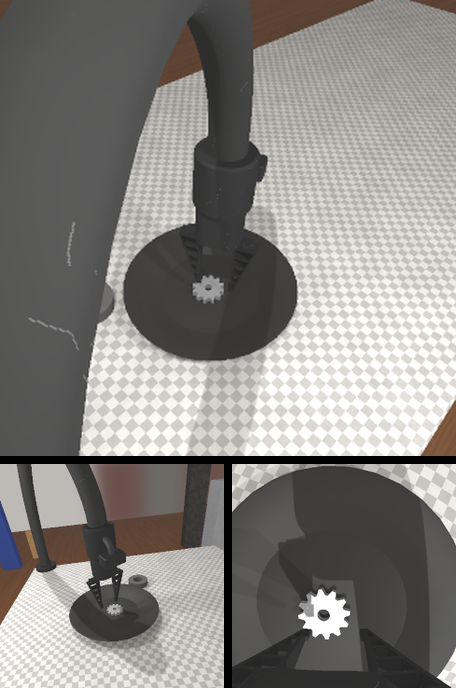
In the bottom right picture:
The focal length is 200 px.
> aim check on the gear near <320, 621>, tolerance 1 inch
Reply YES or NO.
YES
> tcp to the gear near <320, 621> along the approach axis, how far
0.7 inches
